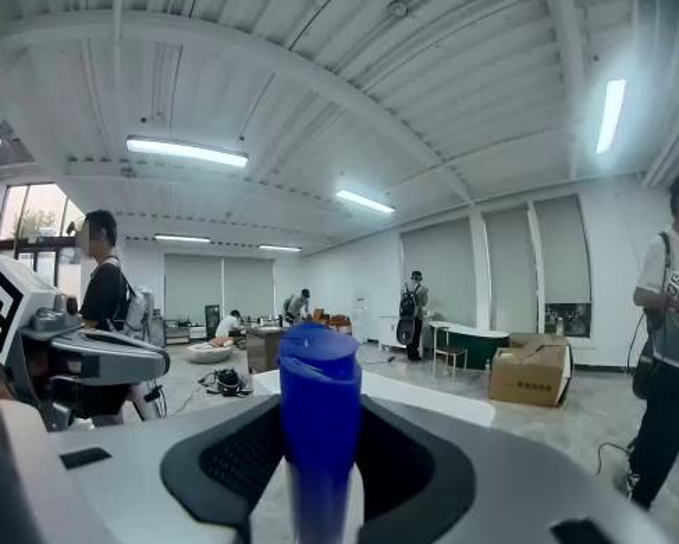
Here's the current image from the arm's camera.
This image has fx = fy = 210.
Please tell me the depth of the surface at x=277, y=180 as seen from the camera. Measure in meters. Approximately 3.016 meters
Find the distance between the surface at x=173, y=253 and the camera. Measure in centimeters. Approximately 501.9 centimeters
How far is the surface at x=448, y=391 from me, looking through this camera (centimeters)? Approximately 221.0 centimeters
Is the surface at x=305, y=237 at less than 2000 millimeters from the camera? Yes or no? No
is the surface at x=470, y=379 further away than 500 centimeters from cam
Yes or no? No
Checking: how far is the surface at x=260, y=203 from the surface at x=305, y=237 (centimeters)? Approximately 206.2 centimeters
